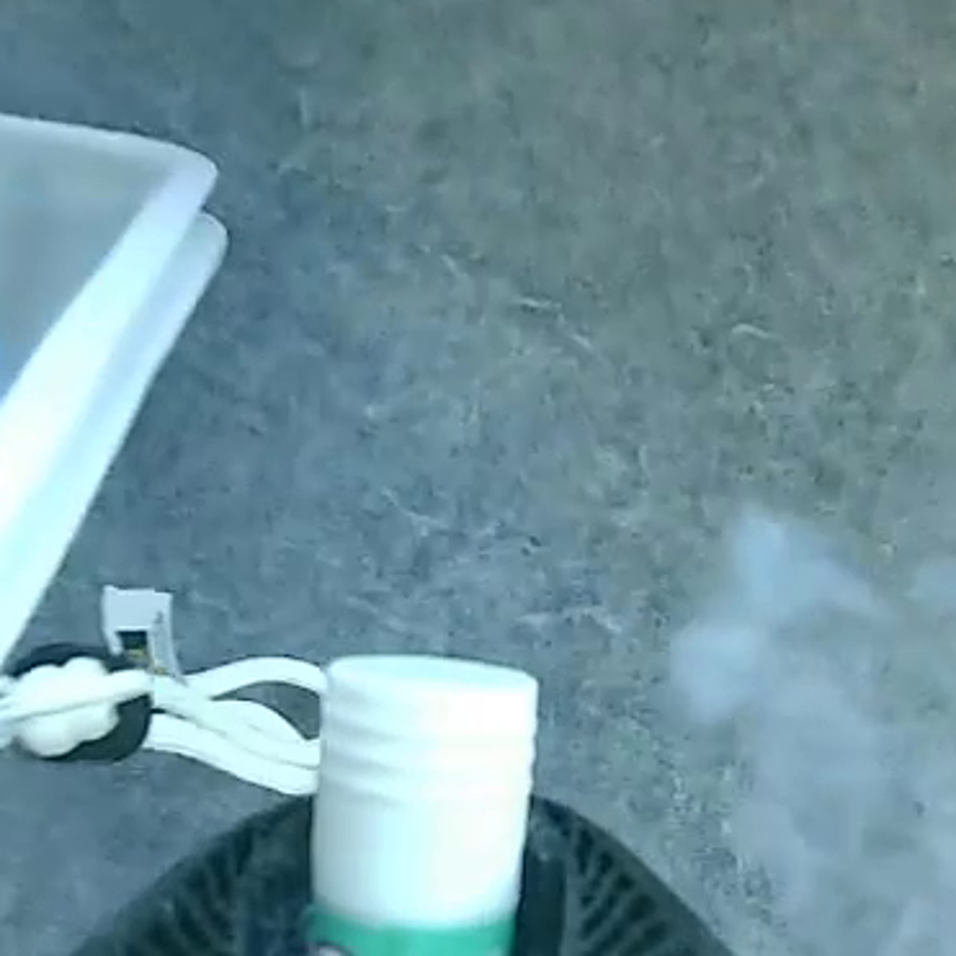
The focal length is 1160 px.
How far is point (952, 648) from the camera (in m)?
0.28
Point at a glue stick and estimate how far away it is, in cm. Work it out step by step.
Position in the image: (429, 735)
Endpoints: (311, 935), (509, 952)
Span in pixels = √((509 − 311)² + (952 − 935)²) = 199 px
True span ≈ 2.0 cm
Depth = focal length × true span / span in pixels = 1160 × 2.0 / 199 = 11.7 cm
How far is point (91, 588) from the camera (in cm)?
29.1
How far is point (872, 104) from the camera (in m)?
0.29
